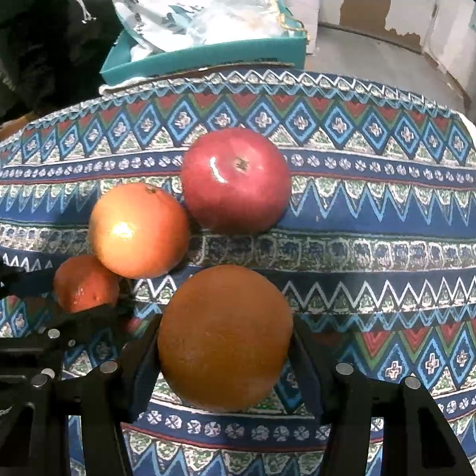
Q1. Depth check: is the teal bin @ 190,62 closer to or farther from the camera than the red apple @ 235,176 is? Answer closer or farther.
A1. farther

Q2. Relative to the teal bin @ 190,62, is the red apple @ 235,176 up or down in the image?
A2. down

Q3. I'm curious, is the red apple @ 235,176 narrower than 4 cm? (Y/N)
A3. N

